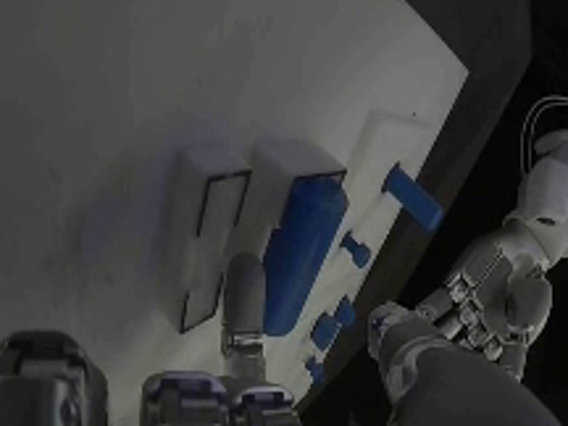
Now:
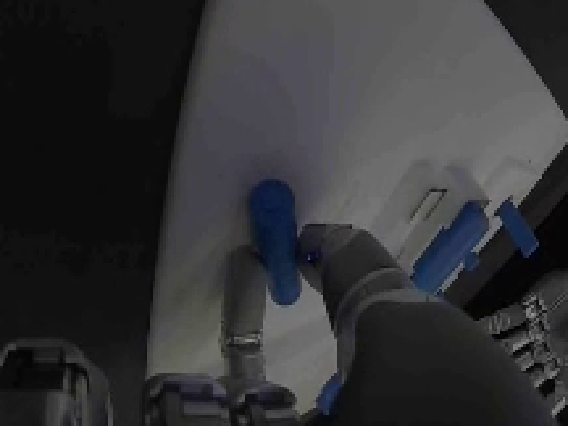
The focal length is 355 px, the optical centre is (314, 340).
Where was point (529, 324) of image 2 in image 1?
[459, 307]
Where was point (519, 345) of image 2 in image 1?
[452, 334]
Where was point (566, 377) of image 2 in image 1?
[512, 357]
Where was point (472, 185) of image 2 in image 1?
[321, 163]
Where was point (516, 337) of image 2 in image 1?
[447, 326]
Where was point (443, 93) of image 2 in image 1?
[180, 30]
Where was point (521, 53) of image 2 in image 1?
out of view
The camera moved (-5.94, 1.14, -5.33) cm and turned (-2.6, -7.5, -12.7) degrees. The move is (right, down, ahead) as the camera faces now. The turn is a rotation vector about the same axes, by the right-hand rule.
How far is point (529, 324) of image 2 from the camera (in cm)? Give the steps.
Match in image 1: (459, 307)
Lens distortion: too large to triangulate
Depth by eye ≈ 37.9 cm
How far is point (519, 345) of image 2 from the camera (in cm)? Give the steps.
Match in image 1: (452, 334)
Lens distortion: too large to triangulate
Depth by eye ≈ 38.7 cm
